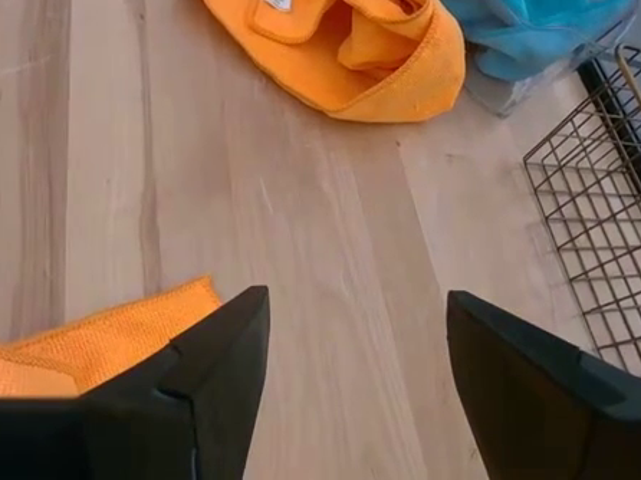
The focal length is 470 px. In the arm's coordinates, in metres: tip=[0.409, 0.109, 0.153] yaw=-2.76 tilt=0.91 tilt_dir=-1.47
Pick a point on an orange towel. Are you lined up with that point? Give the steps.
Orange towel: pixel (341, 26)
Going straight down, the gripper lands at: (236, 398)
Offset right in the picture ≈ 0.051 m
Offset up in the picture ≈ 0.273 m
Picture right, in the arm's axes = (cos(yaw), sin(yaw)) = (cos(-2.76), sin(-2.76)) = (-0.928, -0.372)
Picture up, in the arm's axes = (-sin(yaw), cos(yaw)) = (0.372, -0.928)
Move = offset right × picture right + offset up × picture up = 0.051 × (-0.928, -0.372) + 0.273 × (0.372, -0.928) = (0.054, -0.272) m
Goal = tip + move = (0.409, 0.109) + (0.054, -0.272) = (0.463, -0.163) m
Length of the move = √(0.054² + (-0.272)²) = 0.277 m
Lined up (within 0.02 m)? 0.277 ≥ 0.02, so no
